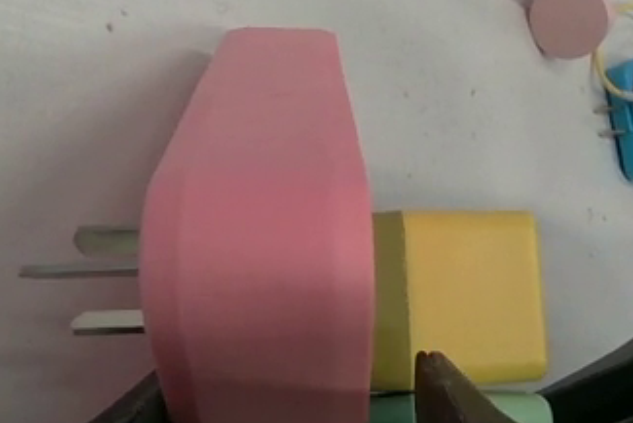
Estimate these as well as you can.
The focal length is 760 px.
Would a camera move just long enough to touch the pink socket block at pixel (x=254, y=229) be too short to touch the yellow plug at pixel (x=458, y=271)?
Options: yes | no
yes
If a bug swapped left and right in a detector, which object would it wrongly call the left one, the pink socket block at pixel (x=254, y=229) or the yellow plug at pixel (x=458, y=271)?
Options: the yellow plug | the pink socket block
the yellow plug
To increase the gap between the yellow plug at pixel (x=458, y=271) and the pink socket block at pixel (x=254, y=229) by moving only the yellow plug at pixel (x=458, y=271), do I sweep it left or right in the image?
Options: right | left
right
